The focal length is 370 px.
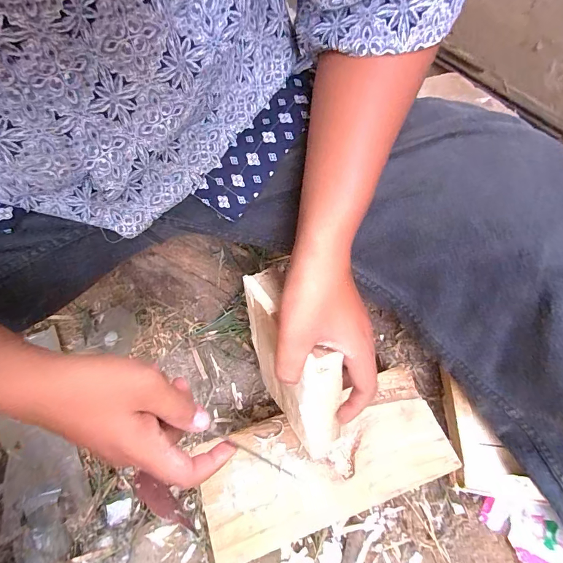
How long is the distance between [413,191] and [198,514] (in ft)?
1.367

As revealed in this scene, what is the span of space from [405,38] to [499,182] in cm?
13.9

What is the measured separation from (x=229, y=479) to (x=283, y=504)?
0.202 ft

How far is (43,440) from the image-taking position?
0.460 m

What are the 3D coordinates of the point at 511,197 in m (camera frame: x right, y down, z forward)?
(0.188, -0.070, 0.311)

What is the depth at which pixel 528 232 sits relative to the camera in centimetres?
31.2

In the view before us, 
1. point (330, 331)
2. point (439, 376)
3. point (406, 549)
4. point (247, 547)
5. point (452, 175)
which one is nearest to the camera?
point (330, 331)

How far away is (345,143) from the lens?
279 mm

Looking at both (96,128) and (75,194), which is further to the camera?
(75,194)

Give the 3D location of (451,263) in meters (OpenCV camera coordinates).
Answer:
(0.152, -0.017, 0.340)

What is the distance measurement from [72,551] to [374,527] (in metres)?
0.329

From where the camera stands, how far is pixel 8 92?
0.208 metres

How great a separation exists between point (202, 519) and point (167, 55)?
458mm

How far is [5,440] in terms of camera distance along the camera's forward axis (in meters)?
0.447

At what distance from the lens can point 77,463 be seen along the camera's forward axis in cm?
45.1

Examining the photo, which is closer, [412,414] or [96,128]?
[96,128]

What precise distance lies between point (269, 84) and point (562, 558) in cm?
54.8

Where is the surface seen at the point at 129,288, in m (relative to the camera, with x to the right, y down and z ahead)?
(-0.231, 0.009, 0.559)

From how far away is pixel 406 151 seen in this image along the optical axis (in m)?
0.321

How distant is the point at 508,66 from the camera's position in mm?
574

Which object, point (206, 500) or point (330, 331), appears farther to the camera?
point (206, 500)

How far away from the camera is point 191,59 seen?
23.2 centimetres

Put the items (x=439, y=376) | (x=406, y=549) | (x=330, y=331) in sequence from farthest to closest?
(x=439, y=376) → (x=406, y=549) → (x=330, y=331)
